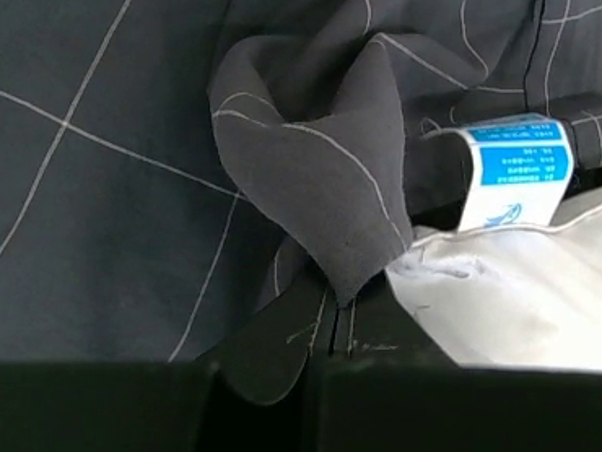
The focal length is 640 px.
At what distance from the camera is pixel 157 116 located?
248 mm

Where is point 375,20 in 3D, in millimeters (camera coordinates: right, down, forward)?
(28, -78, 236)

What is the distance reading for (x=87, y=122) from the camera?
24.3 cm

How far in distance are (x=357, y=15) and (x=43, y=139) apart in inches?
4.85

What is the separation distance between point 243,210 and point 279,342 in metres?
0.177

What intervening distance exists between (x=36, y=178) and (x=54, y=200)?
1.0cm

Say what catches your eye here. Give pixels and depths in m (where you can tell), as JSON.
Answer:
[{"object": "pillowcase", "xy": [61, 34], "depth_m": 0.231}, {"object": "blue label", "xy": [516, 176]}]

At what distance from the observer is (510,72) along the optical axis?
0.921 ft

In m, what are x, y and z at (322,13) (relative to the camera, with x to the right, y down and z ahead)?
(0.009, -0.082, 0.243)

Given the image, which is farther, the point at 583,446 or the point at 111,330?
the point at 111,330

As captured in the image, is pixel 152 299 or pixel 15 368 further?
pixel 152 299

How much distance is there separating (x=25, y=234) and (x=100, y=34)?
79mm

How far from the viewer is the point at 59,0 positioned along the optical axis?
227 mm

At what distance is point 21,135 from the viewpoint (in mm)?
238

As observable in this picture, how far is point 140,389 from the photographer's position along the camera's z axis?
0.116 ft

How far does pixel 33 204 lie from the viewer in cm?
24.6

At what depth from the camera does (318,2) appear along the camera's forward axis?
0.243 meters
